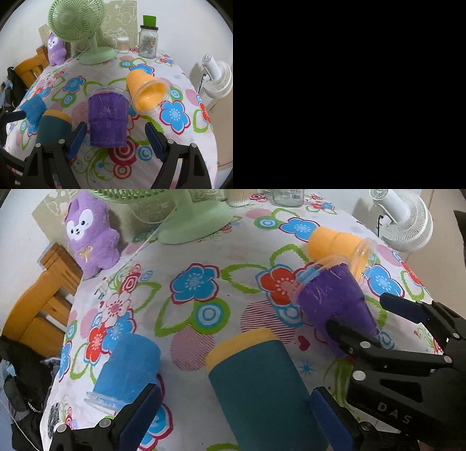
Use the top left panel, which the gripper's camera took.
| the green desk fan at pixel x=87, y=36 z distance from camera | 23.8 centimetres |
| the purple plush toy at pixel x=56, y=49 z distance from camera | 33.1 centimetres |
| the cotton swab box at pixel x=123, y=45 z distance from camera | 34.8 centimetres |
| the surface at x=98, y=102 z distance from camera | 11.7 centimetres |
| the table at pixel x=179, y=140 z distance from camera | 12.5 centimetres |
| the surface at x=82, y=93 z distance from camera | 22.5 centimetres |
